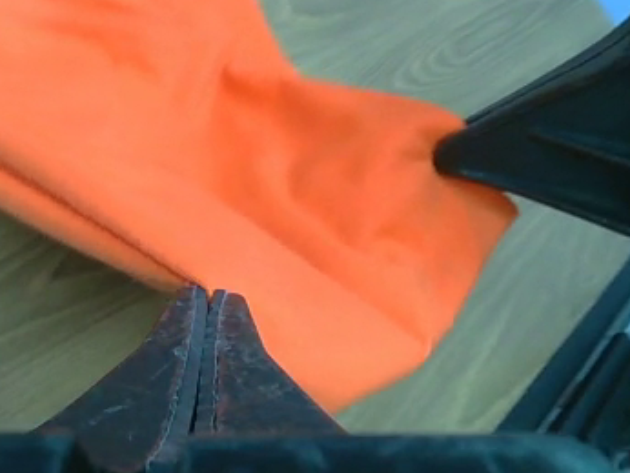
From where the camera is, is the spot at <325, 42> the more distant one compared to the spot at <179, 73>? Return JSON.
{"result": true}
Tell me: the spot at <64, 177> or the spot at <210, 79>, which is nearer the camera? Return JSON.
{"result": "spot at <64, 177>"}
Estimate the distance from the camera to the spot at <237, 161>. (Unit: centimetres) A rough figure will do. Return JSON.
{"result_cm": 30}
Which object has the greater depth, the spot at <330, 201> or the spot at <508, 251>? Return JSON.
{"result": "spot at <508, 251>"}
